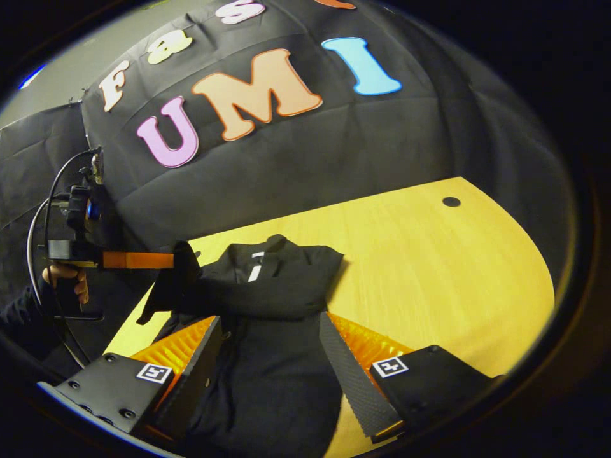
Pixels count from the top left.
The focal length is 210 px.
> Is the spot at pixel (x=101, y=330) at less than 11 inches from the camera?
No
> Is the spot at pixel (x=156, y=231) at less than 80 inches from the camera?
Yes
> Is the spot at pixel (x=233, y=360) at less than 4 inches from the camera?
No
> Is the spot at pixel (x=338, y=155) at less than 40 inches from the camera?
Yes
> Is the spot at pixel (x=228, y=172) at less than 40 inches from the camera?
Yes
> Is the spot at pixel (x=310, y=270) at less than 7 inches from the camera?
No
